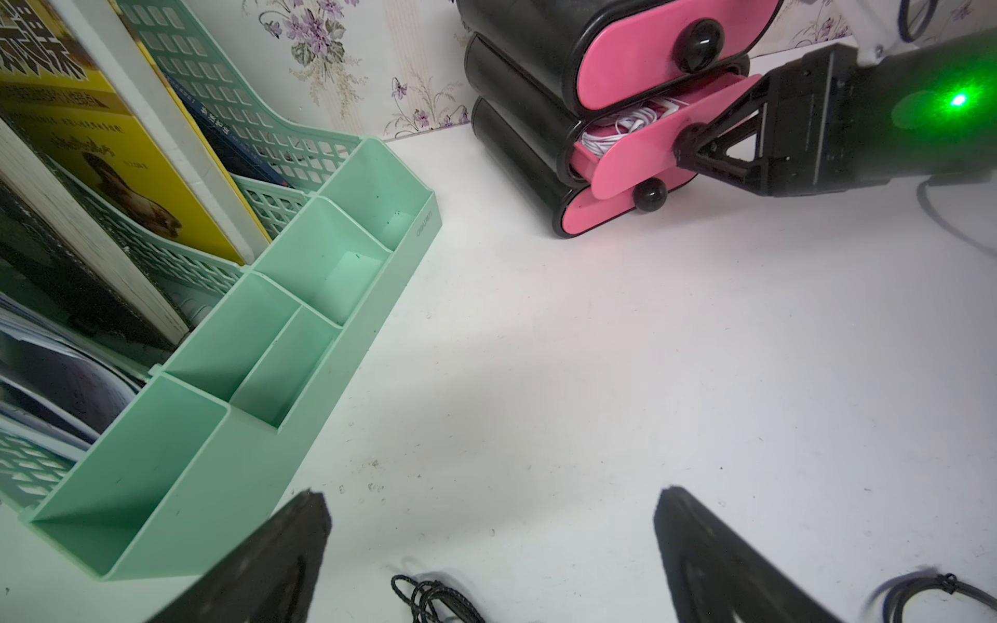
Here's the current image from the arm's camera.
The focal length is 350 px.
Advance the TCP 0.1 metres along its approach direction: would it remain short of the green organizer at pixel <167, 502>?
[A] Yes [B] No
[B]
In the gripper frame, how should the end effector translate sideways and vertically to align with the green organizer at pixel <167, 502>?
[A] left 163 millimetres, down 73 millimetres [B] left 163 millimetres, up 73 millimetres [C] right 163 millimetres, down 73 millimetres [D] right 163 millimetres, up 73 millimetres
[A]
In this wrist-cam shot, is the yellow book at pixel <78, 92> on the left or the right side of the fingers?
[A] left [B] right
[A]
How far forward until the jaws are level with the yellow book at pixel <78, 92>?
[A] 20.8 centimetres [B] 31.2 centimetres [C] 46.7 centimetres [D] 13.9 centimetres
[A]
